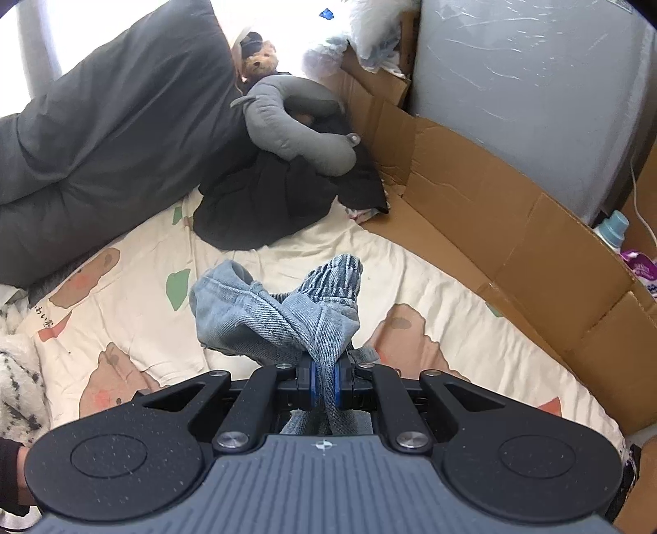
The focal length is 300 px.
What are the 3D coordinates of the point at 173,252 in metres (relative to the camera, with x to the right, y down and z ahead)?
(-0.296, -0.051, 0.545)

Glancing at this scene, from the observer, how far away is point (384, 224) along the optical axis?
64.1cm

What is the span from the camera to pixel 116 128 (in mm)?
459

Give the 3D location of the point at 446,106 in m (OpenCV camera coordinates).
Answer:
(0.242, -0.341, 0.498)

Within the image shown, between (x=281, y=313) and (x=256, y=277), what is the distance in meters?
0.397

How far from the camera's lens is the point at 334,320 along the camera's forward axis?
0.413 feet

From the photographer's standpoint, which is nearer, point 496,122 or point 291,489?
point 291,489

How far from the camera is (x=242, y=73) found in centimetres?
58.6

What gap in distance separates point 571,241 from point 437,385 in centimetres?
45.7

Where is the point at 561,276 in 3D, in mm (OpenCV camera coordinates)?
(392, -5, 395)

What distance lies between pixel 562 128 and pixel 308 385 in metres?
0.523

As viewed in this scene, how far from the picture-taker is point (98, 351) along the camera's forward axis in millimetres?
414

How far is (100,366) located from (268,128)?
532 millimetres

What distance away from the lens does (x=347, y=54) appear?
552 mm

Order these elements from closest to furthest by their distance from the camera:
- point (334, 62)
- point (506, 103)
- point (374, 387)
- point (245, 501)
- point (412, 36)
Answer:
point (245, 501)
point (374, 387)
point (506, 103)
point (412, 36)
point (334, 62)

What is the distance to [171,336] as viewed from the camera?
442 millimetres

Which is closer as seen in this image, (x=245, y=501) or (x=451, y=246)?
(x=245, y=501)

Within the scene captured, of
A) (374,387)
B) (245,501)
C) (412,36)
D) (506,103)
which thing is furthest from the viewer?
(412,36)

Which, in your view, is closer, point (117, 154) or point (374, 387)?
point (374, 387)

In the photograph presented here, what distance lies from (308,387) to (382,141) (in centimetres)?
69.0

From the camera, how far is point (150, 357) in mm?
417

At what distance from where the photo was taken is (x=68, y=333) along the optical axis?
429 millimetres

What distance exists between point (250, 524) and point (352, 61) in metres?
0.745
